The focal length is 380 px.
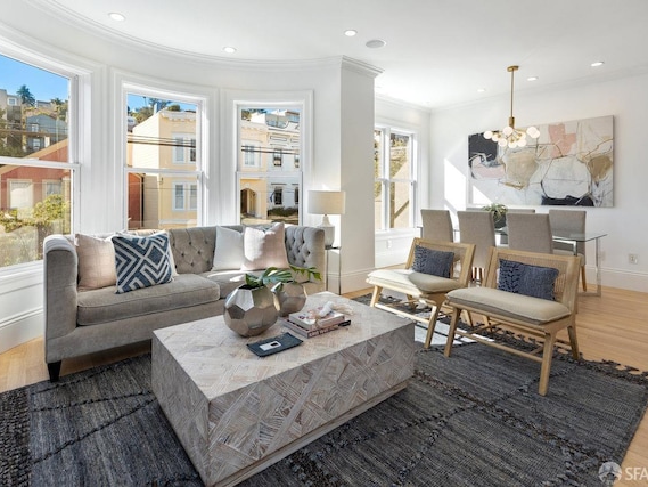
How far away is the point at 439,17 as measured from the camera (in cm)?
342

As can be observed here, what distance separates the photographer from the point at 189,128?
4.41m

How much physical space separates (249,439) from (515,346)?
2287mm

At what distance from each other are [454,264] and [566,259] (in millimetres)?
853

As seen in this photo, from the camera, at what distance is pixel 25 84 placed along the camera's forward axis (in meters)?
3.19

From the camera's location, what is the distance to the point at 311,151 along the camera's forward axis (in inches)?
187

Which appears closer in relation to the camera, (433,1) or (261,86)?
(433,1)

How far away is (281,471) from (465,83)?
538cm

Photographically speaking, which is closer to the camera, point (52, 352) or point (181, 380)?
point (181, 380)

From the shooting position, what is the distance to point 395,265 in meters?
6.46

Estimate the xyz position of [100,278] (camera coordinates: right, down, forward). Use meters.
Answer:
(-1.68, 0.27, 2.89)

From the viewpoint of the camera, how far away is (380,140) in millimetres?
6286

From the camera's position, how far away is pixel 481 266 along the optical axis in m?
4.06

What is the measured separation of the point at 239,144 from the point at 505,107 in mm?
4134

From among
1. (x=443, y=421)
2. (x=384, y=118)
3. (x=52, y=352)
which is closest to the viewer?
(x=443, y=421)

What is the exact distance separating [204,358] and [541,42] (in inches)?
173

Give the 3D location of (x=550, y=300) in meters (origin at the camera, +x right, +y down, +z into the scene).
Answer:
(1.52, 0.38, 2.53)

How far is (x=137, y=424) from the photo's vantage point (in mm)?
1952

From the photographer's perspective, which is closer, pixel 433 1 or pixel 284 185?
pixel 433 1

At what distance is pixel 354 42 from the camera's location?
13.2ft

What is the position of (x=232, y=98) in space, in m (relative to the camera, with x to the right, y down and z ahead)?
(-1.08, -1.71, 4.51)

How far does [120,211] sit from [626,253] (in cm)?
604

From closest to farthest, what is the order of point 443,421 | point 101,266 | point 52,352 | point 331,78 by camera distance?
point 443,421
point 52,352
point 101,266
point 331,78
